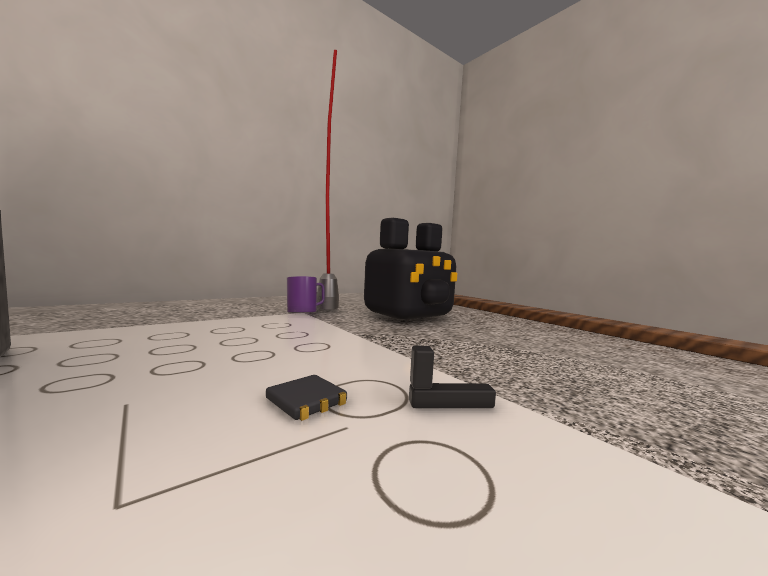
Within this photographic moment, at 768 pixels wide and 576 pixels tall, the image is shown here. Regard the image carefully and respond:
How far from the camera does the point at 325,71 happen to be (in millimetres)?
1685

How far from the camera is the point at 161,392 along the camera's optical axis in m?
0.48

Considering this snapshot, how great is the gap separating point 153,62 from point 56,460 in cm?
154.1

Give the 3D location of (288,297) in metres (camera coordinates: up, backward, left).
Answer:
(-0.035, -1.138, 0.347)

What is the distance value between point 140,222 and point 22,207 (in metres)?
0.32

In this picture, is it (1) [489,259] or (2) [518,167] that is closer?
(2) [518,167]

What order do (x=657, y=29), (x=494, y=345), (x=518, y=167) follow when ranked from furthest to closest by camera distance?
(x=518, y=167), (x=657, y=29), (x=494, y=345)

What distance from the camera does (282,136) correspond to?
5.207ft

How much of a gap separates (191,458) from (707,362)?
115.1cm

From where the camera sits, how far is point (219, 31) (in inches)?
54.10

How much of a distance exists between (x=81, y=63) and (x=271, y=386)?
1.49 meters

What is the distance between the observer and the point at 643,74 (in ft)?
4.91

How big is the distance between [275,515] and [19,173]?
1525mm

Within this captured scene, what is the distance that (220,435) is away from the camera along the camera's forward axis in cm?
37.6

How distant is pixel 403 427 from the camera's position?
1.355 feet

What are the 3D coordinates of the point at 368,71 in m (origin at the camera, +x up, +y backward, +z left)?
(1.275, -1.843, 0.091)

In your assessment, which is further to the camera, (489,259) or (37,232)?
(489,259)

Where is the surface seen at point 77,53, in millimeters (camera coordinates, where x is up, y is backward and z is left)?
(841, -1122, 1099)

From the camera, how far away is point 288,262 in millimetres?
1680

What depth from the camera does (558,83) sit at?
1798 millimetres

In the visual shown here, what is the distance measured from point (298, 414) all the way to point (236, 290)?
1.29m

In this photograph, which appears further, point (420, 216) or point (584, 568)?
point (420, 216)

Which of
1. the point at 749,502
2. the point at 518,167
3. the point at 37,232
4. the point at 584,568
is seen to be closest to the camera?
the point at 584,568
